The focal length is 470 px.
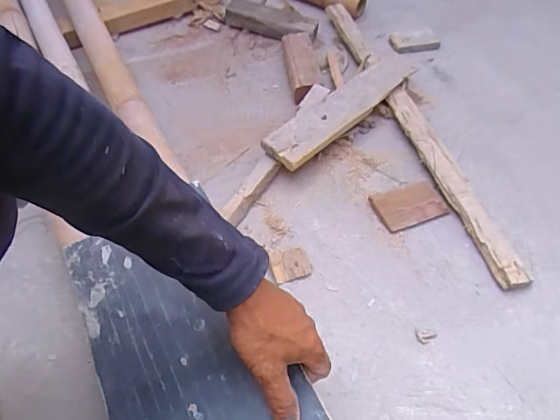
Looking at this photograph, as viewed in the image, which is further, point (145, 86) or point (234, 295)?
point (145, 86)

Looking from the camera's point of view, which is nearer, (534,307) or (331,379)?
(331,379)

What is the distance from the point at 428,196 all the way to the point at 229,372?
49.1 centimetres

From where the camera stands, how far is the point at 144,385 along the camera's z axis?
48.6 cm

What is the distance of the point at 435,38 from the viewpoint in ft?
3.652

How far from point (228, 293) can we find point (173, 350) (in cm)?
16.5

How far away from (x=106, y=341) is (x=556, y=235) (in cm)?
71.4

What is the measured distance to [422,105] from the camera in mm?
969

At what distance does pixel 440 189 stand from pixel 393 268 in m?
0.177

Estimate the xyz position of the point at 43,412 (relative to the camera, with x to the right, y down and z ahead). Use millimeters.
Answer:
(-308, 264, 588)

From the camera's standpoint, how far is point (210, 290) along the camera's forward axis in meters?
0.385

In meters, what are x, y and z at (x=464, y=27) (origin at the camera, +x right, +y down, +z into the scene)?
(0.440, -0.435, 1.157)

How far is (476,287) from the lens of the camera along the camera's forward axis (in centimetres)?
71.0

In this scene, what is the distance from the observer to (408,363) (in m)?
0.631

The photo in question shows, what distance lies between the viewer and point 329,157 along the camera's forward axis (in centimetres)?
88.2

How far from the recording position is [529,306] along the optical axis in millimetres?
686

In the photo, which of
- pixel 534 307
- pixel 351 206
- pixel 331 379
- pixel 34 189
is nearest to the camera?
pixel 34 189

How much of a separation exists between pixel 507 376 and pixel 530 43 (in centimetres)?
83.0

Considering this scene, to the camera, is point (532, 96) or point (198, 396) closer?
point (198, 396)

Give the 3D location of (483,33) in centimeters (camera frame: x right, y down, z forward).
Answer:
(48.1, -41.4, 114.0)

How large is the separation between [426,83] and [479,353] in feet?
2.004

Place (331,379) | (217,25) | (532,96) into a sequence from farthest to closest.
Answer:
(217,25) → (532,96) → (331,379)

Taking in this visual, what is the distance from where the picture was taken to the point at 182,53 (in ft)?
3.743
